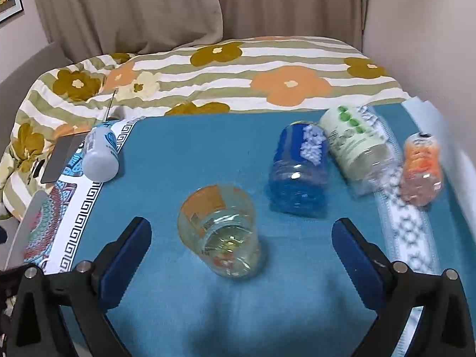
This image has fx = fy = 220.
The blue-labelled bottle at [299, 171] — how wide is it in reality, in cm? 5.5 cm
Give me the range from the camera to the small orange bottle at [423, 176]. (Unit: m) 0.180 m
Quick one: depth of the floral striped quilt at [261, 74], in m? 0.806 m
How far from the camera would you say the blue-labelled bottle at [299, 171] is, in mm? 198 mm
